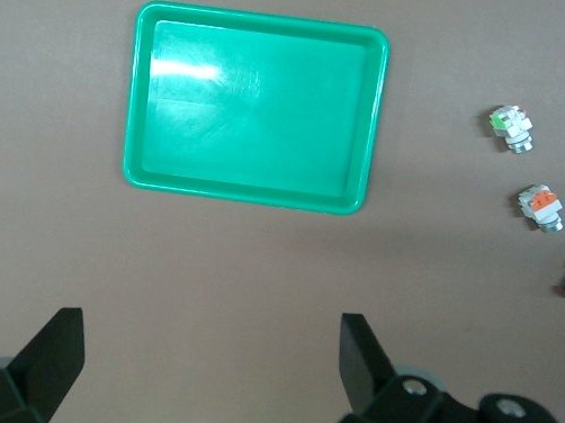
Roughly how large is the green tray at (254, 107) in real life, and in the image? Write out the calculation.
Real size ≈ 33.5 cm
Edge pixels: (130, 92), (376, 123)
Size in pixels = √((376 - 130)² + (123 - 92)²) = 248 px
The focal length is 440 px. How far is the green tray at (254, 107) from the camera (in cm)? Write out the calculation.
Distance = focal length × real size / size in pixels = 440 × 33.5 / 248 = 59.4 cm
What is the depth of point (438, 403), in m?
0.099
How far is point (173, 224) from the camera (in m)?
0.641
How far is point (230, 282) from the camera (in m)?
0.651
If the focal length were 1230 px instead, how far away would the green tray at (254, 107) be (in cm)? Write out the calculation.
Distance = focal length × real size / size in pixels = 1230 × 33.5 / 248 = 166.1 cm
